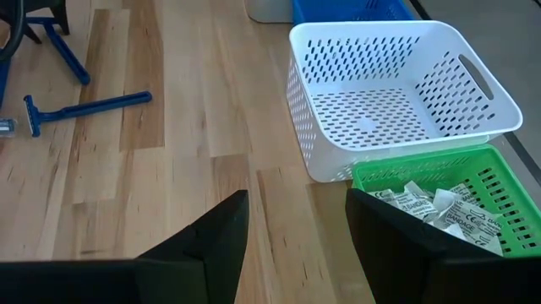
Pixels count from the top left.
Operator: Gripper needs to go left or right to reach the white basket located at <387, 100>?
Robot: right
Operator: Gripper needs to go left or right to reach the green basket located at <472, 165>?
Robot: right
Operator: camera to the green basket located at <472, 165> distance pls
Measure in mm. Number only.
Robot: 273
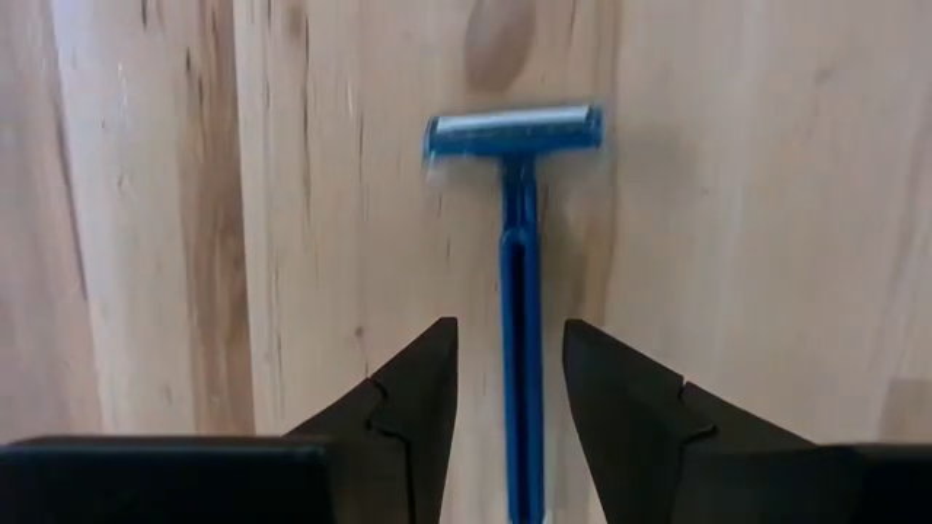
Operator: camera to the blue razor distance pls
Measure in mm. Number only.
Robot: 109
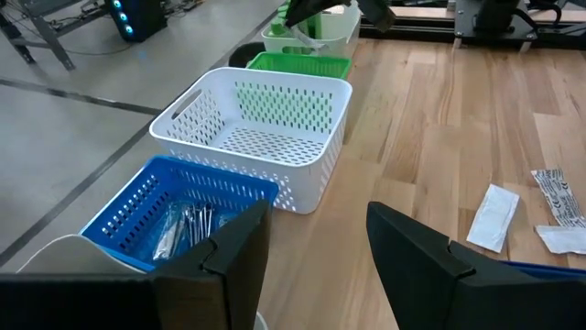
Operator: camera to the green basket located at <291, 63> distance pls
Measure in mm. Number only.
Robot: 474
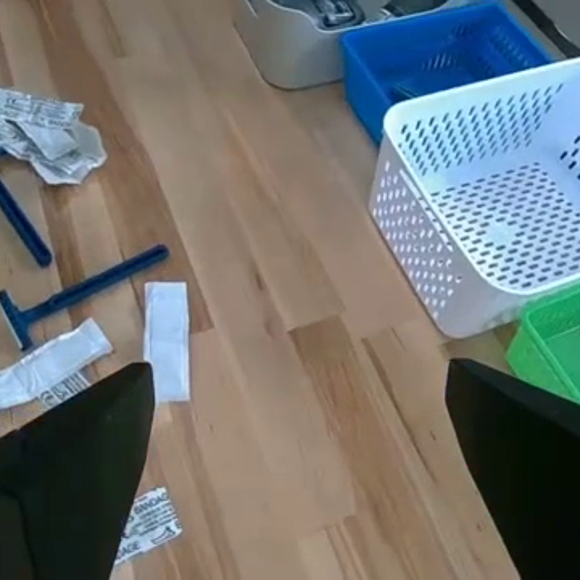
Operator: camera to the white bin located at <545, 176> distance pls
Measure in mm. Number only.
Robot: 423
